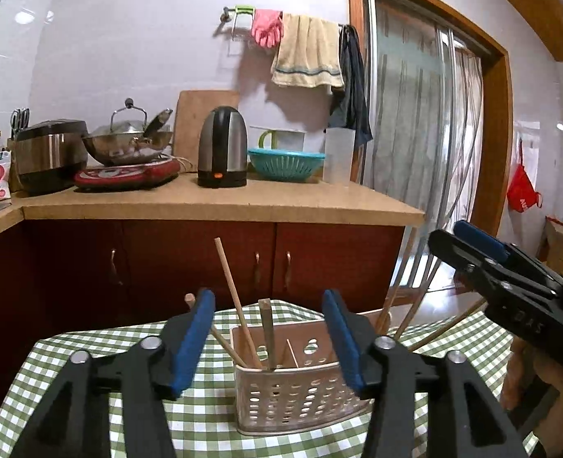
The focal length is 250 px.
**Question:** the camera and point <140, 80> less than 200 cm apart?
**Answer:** Yep.

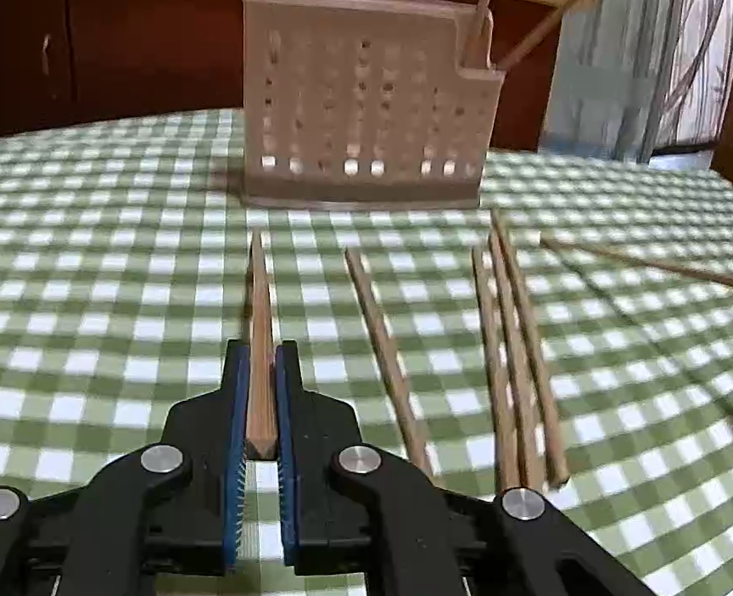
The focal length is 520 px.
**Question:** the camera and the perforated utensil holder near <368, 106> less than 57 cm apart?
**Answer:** Yep.

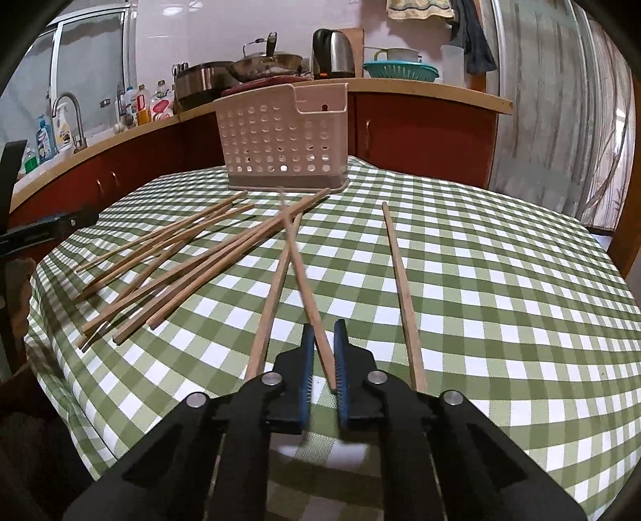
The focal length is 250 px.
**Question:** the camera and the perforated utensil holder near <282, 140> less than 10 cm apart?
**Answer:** Nope.

